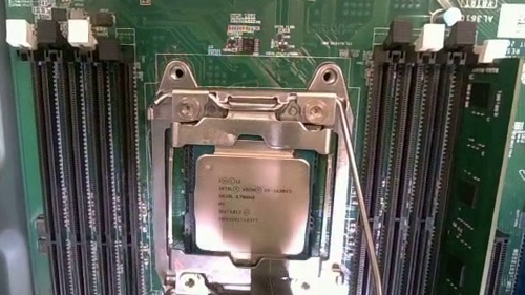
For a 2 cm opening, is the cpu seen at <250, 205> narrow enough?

No

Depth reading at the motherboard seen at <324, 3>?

14.7 cm

